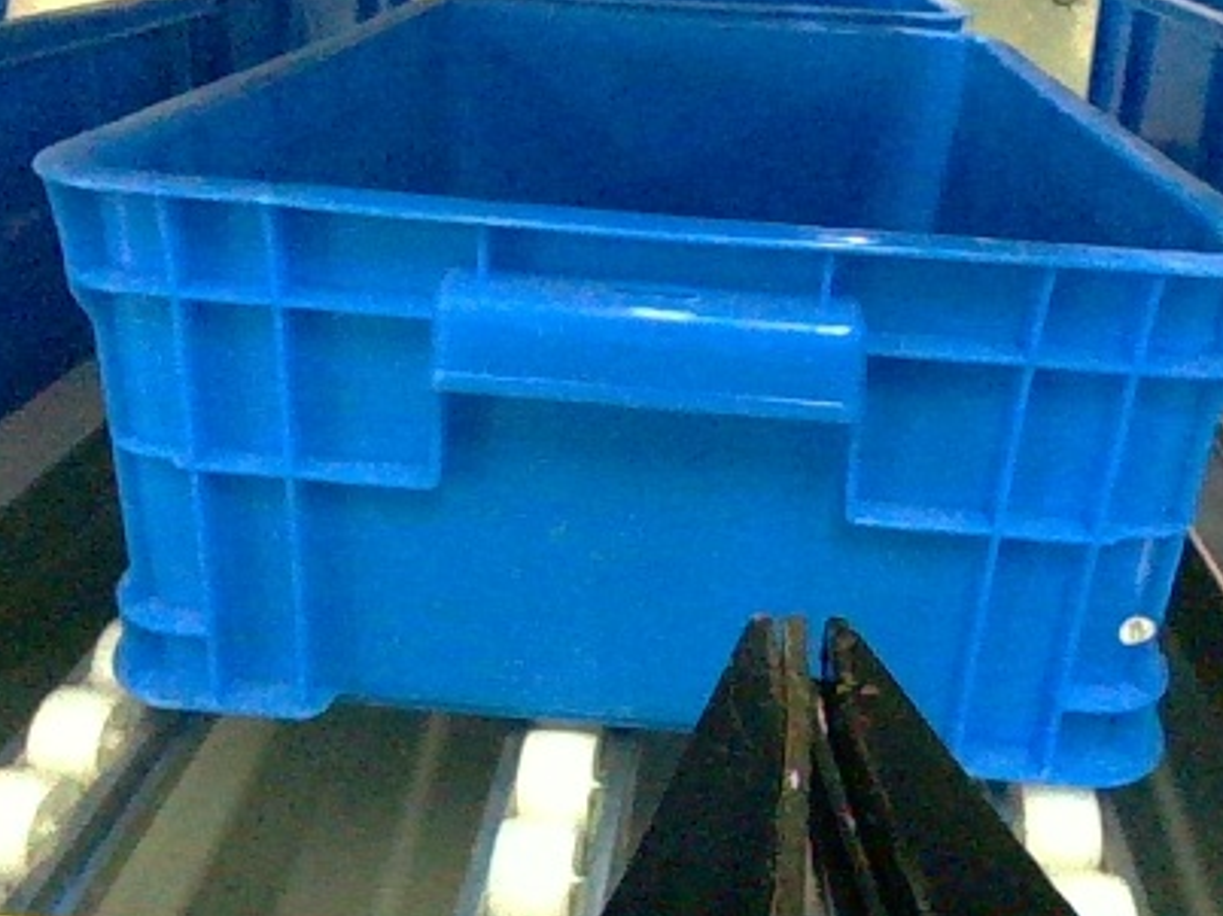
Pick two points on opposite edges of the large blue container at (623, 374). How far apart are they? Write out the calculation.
Actual size ≈ 29.4 cm
Opposite edges: (100, 330), (1215, 424)
Size in the image = √((1215 − 100)² + (424 − 330)²) = 1119 px
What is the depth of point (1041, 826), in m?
0.36
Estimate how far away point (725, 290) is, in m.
0.30
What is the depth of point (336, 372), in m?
0.32
